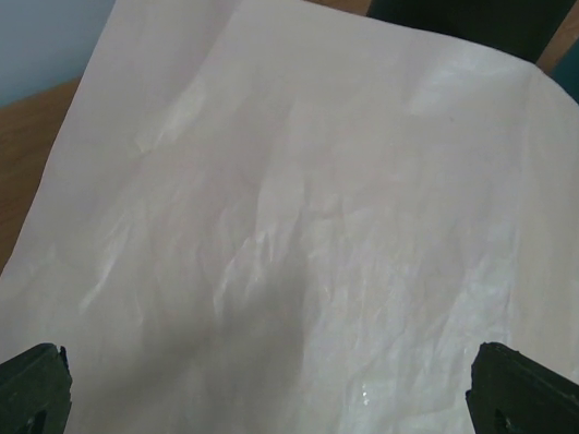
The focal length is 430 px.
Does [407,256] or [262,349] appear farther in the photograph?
[407,256]

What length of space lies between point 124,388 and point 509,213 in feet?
0.545

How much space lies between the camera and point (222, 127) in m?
0.164

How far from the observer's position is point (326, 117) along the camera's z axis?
175 millimetres

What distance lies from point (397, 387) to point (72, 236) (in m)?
0.128

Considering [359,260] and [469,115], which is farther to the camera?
[469,115]

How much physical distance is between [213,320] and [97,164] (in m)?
0.072

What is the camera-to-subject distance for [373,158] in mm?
177

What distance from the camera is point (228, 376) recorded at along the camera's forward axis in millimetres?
143

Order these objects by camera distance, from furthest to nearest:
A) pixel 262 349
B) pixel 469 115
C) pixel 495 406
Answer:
1. pixel 469 115
2. pixel 262 349
3. pixel 495 406

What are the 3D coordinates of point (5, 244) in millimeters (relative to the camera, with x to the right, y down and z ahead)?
(-143, 14, 205)

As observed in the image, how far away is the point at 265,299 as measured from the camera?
0.153 meters

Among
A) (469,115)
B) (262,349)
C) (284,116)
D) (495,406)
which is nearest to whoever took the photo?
(495,406)

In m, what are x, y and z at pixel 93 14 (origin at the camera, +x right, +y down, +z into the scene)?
(-0.134, -0.138, 0.280)

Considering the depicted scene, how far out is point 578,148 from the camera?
231 millimetres

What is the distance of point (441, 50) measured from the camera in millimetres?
192

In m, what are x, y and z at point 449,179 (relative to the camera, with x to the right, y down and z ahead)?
(0.067, -0.016, 0.184)

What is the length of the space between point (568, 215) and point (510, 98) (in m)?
0.068

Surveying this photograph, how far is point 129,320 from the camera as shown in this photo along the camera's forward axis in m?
0.140

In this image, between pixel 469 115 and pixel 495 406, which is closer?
pixel 495 406

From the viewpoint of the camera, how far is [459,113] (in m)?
0.191

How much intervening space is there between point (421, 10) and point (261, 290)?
0.150 meters

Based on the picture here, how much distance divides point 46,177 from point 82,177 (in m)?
0.013
